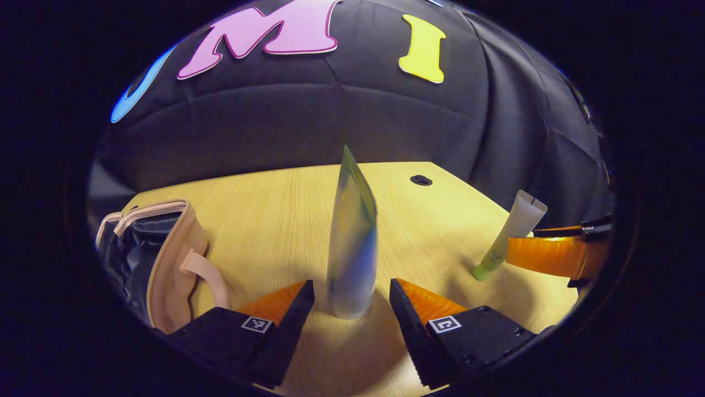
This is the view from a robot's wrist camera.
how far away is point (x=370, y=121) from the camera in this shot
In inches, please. 15.5 inches.
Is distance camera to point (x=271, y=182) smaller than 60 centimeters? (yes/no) yes
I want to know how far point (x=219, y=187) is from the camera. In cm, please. Approximately 34.5 centimeters.
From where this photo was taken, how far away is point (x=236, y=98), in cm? 24.8 centimeters or so.
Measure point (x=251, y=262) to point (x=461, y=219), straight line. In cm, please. Approximately 34.9 centimeters.
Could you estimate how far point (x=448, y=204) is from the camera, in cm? Depth: 32.6 centimeters.
